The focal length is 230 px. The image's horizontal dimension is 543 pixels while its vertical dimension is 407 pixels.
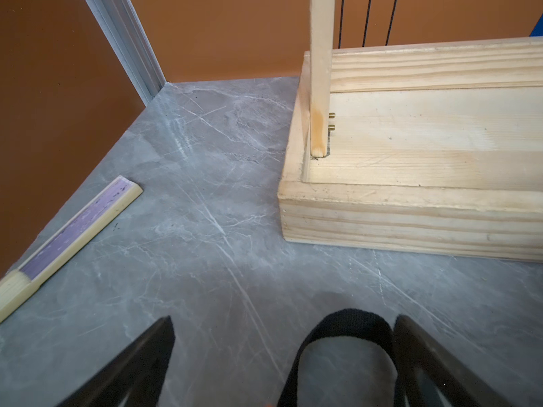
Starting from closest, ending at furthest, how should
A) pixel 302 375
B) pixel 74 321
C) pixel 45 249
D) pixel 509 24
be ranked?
pixel 302 375 < pixel 74 321 < pixel 45 249 < pixel 509 24

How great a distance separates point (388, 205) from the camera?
0.442 ft

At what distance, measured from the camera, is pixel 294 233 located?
175 mm

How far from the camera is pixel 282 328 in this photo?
0.491 feet

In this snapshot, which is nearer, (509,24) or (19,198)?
(19,198)

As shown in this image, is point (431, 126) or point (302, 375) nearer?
point (302, 375)

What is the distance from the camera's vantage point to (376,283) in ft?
0.51

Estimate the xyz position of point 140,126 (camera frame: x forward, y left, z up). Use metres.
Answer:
(0.336, 0.185, 0.103)

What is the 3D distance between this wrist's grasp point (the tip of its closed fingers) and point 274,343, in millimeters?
60

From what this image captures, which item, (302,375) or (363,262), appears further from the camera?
(363,262)

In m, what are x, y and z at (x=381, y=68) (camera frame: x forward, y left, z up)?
(0.277, -0.140, 0.160)

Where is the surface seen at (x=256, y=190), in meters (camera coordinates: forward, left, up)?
(0.228, 0.014, 0.013)

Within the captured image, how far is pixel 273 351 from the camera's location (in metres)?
0.14

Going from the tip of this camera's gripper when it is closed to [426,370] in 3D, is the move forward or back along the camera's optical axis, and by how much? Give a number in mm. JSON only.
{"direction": "back", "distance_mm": 21}

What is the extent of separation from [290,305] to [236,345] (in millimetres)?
41

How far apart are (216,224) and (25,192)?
0.23 meters

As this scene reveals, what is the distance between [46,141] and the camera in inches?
11.38

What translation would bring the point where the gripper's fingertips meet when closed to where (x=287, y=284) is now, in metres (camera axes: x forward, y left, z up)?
(0.071, -0.006, -0.006)

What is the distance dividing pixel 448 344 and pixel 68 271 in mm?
286

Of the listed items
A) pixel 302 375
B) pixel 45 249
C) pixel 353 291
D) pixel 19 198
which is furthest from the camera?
pixel 19 198

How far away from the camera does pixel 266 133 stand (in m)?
0.28

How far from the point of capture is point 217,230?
20.6cm

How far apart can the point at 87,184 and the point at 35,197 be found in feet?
0.21

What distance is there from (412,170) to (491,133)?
0.10 meters

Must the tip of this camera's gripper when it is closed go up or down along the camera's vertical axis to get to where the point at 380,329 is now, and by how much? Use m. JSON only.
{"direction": "down", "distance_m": 0.023}

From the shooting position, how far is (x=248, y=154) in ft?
0.86

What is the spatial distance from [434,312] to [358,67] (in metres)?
0.27
